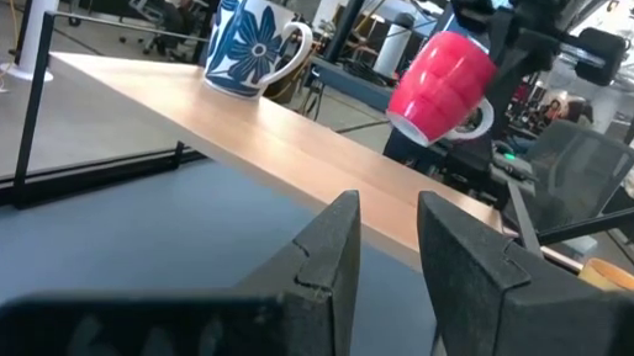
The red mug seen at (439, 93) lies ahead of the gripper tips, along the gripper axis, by 0.304 m.
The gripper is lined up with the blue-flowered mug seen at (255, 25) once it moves 0.114 m to the left and 0.024 m up.
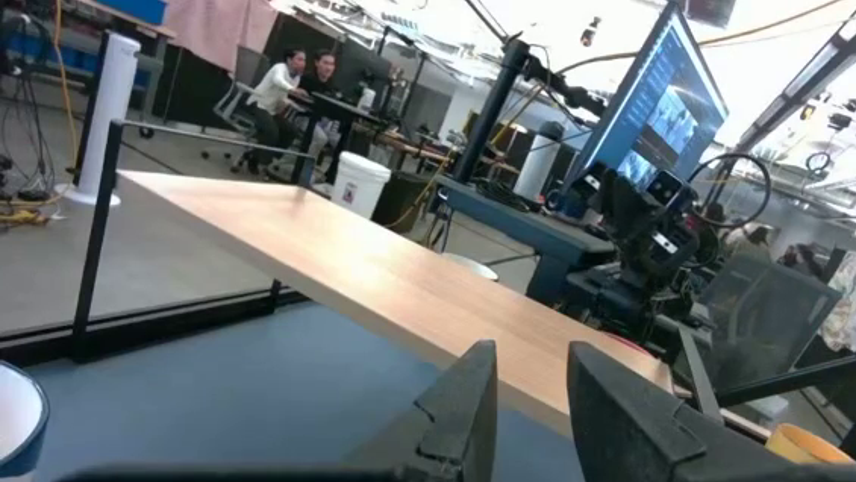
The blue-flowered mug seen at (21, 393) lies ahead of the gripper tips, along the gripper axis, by 0.063 m.
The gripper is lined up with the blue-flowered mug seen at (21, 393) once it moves 0.190 m to the left and 0.051 m down.
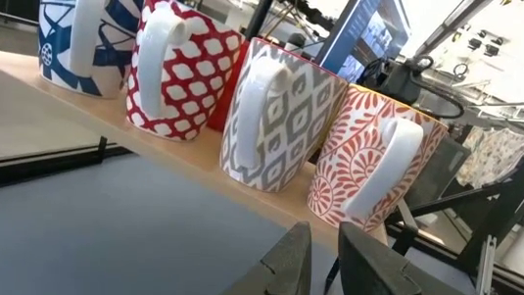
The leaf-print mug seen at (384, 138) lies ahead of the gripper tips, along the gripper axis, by 0.121 m.
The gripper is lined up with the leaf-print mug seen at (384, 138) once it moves 0.051 m to the right and 0.007 m up.
